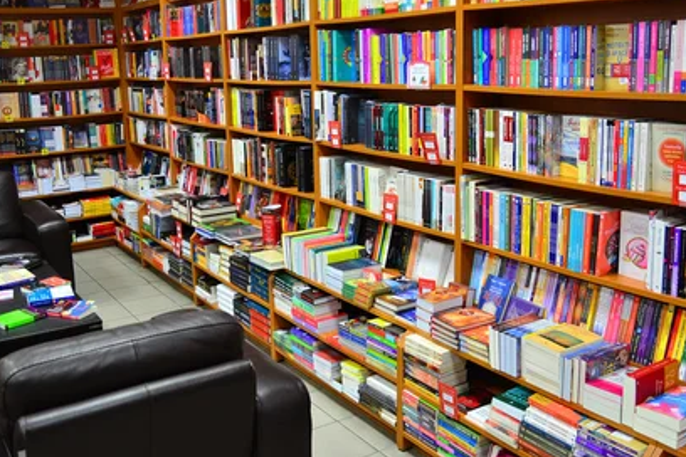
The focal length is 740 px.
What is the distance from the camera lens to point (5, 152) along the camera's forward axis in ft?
21.8

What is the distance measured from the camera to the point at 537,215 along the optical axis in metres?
2.83

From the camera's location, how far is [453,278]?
3.35m

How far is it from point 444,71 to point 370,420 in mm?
1740

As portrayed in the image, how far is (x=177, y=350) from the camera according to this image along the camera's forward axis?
2.12 meters

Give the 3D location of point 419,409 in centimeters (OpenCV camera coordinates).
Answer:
(33, 78, 321)

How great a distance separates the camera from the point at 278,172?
443 centimetres

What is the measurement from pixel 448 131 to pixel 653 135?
948mm

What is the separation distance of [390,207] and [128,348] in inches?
69.0

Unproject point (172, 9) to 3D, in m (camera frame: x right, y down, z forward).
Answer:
(-1.33, -1.71, 5.71)

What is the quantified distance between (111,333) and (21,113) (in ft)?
17.3

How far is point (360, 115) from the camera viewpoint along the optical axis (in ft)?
12.3

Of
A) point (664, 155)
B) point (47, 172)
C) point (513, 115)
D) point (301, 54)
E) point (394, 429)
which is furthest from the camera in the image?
point (47, 172)

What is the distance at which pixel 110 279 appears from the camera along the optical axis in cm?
613

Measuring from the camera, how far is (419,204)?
3.40 meters

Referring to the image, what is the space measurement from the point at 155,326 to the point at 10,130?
5.24m

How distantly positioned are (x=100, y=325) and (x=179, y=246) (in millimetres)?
1976

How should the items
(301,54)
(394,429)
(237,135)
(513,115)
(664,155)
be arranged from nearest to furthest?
1. (664,155)
2. (513,115)
3. (394,429)
4. (301,54)
5. (237,135)

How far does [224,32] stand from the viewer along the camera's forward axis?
4848 mm

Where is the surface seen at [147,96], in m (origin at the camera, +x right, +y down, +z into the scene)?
(-1.75, -1.18, 6.54)

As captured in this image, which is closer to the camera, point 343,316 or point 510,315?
point 510,315

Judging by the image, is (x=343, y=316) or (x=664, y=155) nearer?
(x=664, y=155)

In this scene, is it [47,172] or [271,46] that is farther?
[47,172]
